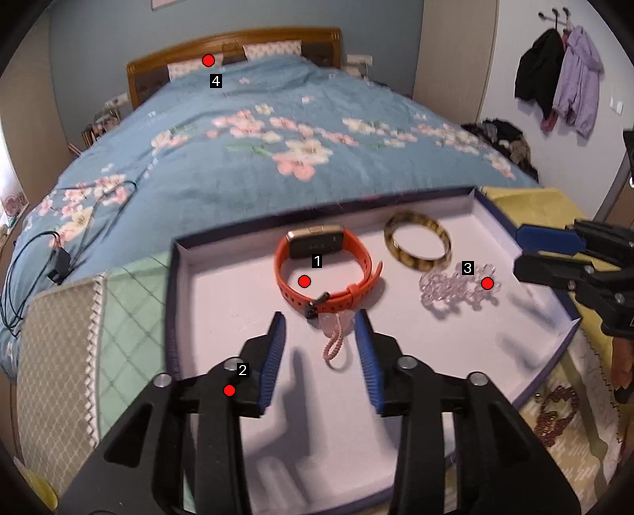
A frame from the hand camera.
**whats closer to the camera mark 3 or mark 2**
It's mark 2.

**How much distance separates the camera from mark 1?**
About 170mm from the camera.

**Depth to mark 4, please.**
Its depth is about 1207mm.

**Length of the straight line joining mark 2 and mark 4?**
Somewhere around 2020mm.

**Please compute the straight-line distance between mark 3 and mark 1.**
About 152mm apart.

